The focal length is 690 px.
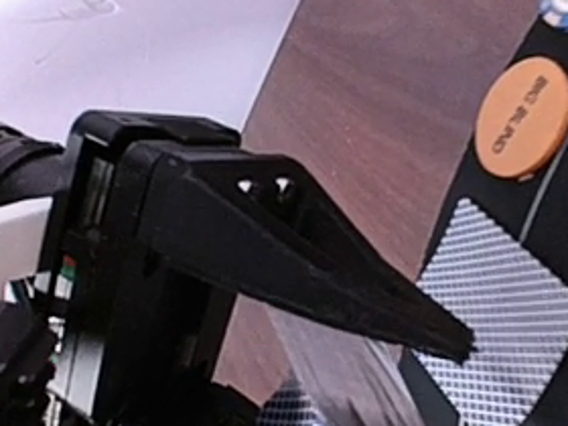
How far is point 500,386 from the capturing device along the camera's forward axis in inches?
8.78

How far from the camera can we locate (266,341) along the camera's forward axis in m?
0.410

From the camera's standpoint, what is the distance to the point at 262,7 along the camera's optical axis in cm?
55.9

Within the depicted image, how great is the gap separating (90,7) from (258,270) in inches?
17.91

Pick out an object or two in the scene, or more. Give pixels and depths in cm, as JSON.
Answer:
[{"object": "orange button disc", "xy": [524, 116], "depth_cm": 24.4}, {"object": "single face-down card", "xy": [500, 317], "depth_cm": 23.2}]

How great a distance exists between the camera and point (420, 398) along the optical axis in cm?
26.0

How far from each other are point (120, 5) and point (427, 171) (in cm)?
34.5

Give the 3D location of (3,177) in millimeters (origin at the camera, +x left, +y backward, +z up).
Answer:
(80, -185, 11)

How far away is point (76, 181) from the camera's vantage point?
15.9 centimetres

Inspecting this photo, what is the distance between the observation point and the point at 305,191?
0.189 m

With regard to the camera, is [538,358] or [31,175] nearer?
[31,175]

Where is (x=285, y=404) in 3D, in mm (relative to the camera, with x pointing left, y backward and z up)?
(0, -170, -48)

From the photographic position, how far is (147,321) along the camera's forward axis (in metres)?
0.172

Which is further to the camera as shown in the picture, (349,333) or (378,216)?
(378,216)

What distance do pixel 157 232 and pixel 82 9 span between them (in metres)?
0.445

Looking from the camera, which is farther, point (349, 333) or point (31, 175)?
point (31, 175)

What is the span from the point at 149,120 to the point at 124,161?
19mm

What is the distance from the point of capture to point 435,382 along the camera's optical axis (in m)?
0.256
